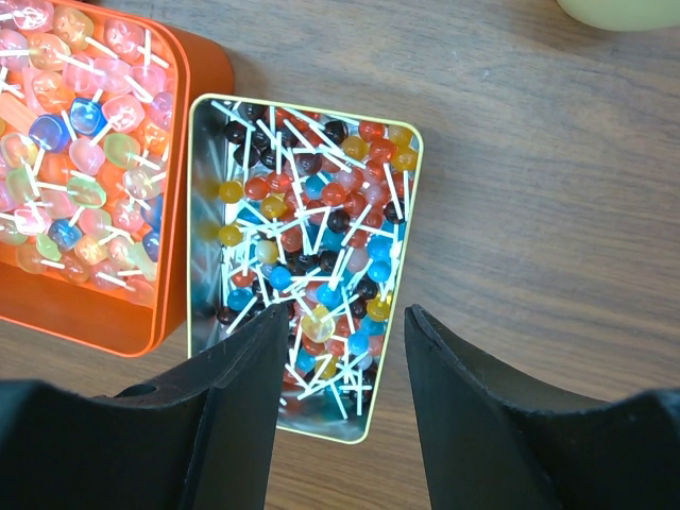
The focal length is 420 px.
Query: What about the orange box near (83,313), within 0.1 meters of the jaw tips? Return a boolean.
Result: False
